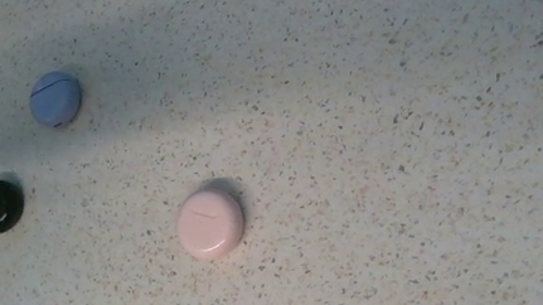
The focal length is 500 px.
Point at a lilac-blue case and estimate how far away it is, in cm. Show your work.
Position in the image: (54, 97)
Opposite edges: (55, 71), (55, 126)
Size in the image = 126 - 71 = 55 px
True size ≈ 4.9 cm
Depth = focal length * true size / size in the image = 500 * 4.9 / 55 = 44.5 cm
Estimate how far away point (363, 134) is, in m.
0.316
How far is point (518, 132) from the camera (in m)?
0.276
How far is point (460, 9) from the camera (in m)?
0.300
